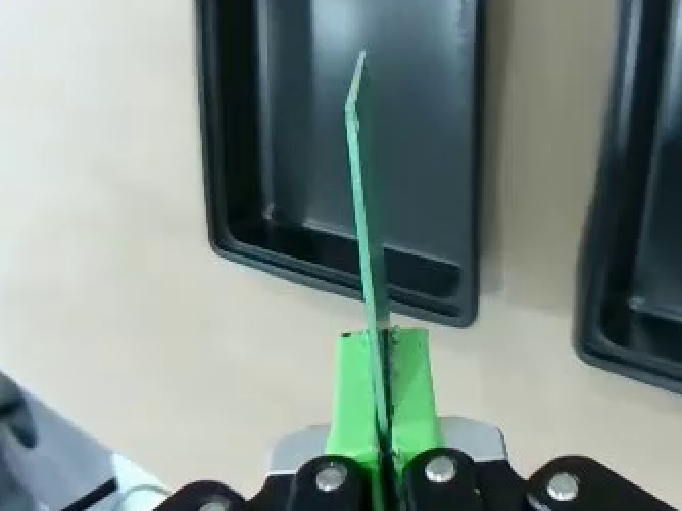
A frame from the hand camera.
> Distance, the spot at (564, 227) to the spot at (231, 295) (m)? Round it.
0.19 meters.
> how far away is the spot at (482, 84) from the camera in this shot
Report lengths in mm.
244 millimeters.
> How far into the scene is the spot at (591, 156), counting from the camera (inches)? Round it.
10 inches.
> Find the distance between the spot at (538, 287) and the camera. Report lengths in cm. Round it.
28 centimeters.
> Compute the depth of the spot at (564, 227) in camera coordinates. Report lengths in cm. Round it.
27 centimeters.
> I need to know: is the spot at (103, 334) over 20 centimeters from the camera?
Yes.
